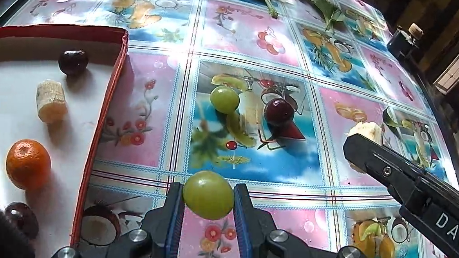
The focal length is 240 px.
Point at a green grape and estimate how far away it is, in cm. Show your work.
Location: (208, 194)
Edge pixels: (190, 177), (227, 214)
Size in the image = √((227 − 190)² + (214 − 177)²) = 52 px
True size ≈ 2.7 cm
Distance = focal length × true size / size in the image = 240 × 2.7 / 52 = 12.5 cm
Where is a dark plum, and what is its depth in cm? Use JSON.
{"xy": [278, 112], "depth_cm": 20.7}
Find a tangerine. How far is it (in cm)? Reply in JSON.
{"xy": [27, 163], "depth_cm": 12.7}
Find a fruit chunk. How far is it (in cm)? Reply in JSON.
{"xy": [51, 101], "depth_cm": 16.0}
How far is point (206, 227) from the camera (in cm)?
16.2
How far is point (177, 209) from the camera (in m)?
0.097
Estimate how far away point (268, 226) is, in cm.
8.5
